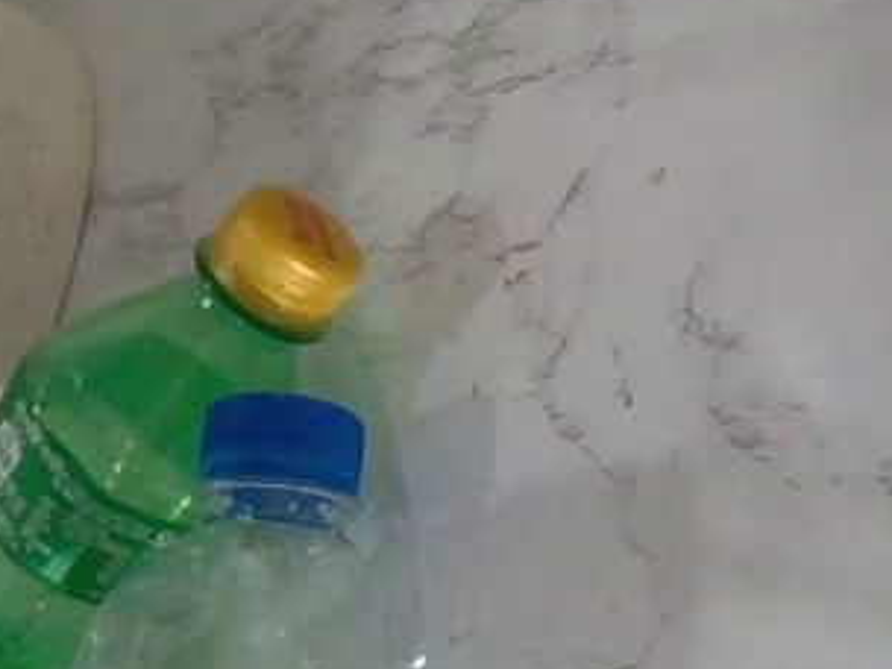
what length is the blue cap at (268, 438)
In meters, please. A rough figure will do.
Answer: 0.03 m
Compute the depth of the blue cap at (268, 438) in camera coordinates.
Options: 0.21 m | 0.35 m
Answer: 0.21 m
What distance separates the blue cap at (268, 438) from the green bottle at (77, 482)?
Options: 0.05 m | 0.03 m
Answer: 0.05 m
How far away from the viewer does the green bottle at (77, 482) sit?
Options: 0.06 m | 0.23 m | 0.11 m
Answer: 0.23 m
